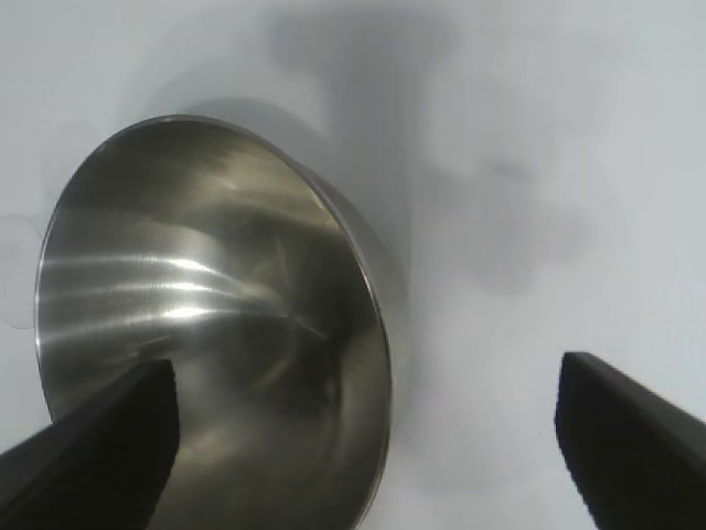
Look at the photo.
Is the spot at pixel <457, 237> more in the foreground than the bowl at <210, 332>? True or false? -> true
If I drew a straight line from the bowl at <210, 332> to the spot at pixel <457, 237>, how long would it be? -> around 5.9 inches
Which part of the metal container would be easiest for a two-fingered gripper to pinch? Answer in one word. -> Rim
Which one's nearer, the spot at pixel <97, 85> or the spot at pixel <456, 307>? -> the spot at pixel <456, 307>
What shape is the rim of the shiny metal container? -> Round
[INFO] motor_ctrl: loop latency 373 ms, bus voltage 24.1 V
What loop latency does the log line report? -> The log line reports a loop latency of 373 ms.
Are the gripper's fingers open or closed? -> Open, spread wide apart
